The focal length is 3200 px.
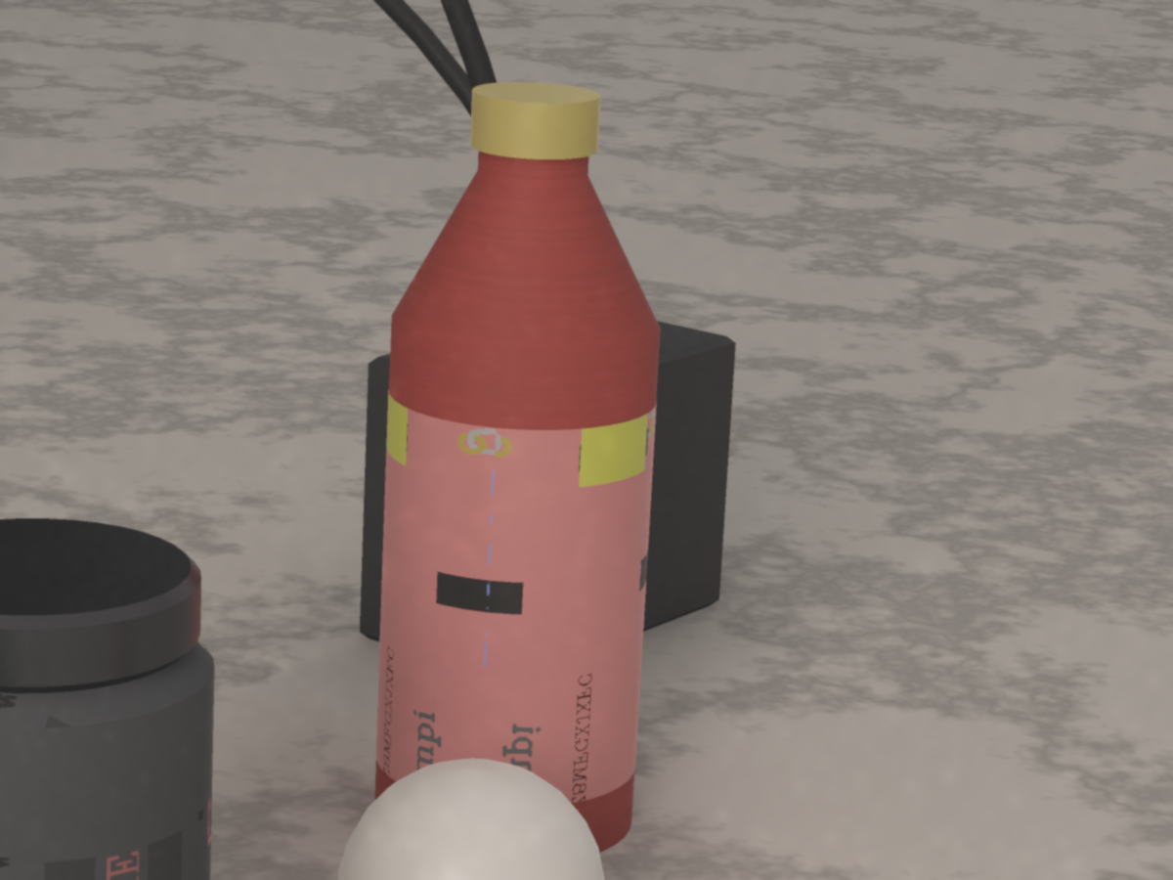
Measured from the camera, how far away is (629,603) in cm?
76.4

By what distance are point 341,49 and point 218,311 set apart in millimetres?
722

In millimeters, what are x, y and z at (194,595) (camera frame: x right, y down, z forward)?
(-74, 29, 605)

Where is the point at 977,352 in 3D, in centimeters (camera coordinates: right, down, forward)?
(15.8, -3.5, 129.8)

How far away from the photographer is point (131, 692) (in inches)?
23.32

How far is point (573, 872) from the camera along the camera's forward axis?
660 mm

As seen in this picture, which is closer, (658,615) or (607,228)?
(607,228)

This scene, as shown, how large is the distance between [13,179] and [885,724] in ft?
2.58

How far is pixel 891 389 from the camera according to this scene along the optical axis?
123.2 cm

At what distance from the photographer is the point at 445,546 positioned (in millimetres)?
748

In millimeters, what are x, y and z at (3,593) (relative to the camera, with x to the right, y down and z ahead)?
(-108, 28, 592)

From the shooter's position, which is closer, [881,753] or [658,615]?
[881,753]

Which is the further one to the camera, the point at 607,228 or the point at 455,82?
the point at 455,82

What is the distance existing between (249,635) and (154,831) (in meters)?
0.32

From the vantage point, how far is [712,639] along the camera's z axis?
93.4 cm

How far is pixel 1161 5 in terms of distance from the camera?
2414 millimetres

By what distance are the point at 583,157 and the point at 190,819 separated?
0.21 meters

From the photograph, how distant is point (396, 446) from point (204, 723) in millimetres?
158

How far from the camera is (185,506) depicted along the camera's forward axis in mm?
1037

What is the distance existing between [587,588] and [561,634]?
0.01 meters

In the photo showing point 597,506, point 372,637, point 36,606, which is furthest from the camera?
point 372,637

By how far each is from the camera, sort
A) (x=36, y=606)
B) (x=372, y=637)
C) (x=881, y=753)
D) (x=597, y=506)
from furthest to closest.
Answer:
(x=372, y=637)
(x=881, y=753)
(x=597, y=506)
(x=36, y=606)

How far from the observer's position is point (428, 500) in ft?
2.46
